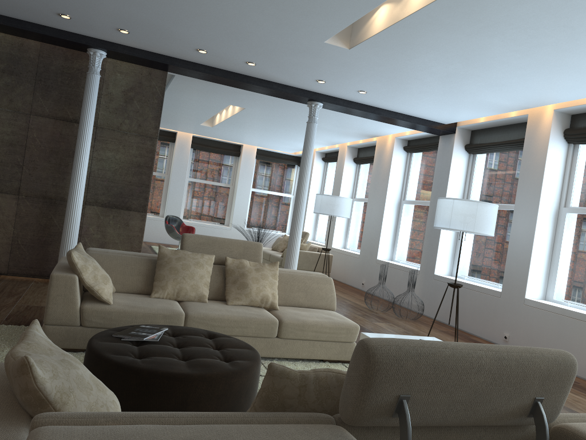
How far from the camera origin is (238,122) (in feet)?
34.7

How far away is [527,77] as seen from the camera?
5.16 metres

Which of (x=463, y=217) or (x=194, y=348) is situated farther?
(x=463, y=217)

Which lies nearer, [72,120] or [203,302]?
[203,302]

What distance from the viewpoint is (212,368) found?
277 cm

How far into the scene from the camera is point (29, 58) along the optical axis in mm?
6207

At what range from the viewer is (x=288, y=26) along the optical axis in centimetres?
476

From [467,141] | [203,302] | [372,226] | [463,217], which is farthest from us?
[372,226]

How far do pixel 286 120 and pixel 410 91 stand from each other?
3520 millimetres

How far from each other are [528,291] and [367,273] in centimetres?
391

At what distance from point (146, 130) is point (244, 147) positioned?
7479 mm

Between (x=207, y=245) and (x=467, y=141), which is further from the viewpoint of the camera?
(x=467, y=141)

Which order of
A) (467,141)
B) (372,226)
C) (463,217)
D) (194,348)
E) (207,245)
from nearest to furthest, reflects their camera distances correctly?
(194,348), (207,245), (463,217), (467,141), (372,226)

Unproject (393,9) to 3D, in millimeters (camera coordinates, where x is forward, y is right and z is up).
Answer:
(4380, 867, 1815)

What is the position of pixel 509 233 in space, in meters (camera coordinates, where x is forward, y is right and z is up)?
(7.04, 3.00, -0.19)

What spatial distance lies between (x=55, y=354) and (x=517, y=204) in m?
6.15

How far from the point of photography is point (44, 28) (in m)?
5.86

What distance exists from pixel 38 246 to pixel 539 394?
6200 millimetres

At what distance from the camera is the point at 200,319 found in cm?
402

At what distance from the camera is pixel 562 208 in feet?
20.6

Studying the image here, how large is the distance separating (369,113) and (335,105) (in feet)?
1.84

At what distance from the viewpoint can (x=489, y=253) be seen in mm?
7351

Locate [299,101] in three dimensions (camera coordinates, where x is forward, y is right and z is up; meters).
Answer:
(7.30, 0.09, 1.71)
